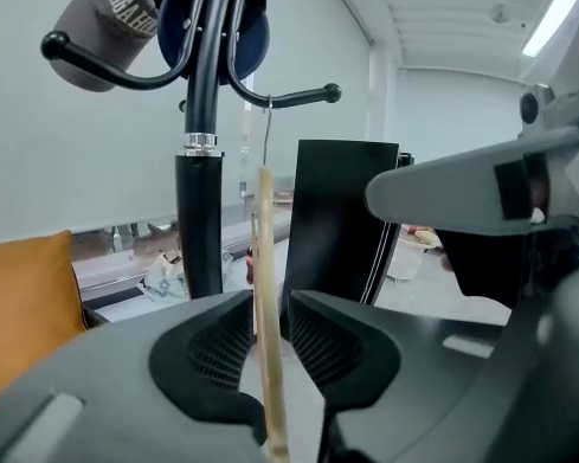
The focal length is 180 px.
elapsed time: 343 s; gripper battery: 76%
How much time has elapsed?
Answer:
343 seconds.
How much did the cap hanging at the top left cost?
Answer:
The photo can't show that.
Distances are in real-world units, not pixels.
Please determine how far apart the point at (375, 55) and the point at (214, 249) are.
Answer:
2645 mm.
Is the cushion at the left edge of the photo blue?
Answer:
No, the cushion is orange-brown.
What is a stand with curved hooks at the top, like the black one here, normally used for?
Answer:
It is normally used for hanging up coats, hats and bags.
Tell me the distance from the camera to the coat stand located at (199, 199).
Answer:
159 mm.
